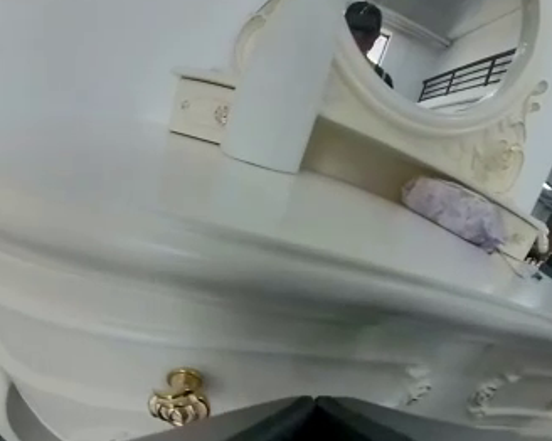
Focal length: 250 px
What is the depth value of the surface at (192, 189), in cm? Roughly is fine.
13 cm, roughly.
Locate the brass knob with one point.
(179, 398)
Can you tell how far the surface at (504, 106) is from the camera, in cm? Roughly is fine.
It's about 40 cm away.
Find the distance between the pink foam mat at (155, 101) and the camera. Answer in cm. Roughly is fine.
I don't see any pink foam mat in this image.
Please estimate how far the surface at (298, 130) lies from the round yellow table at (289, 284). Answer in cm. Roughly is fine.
I don't see any round yellow table in this image.
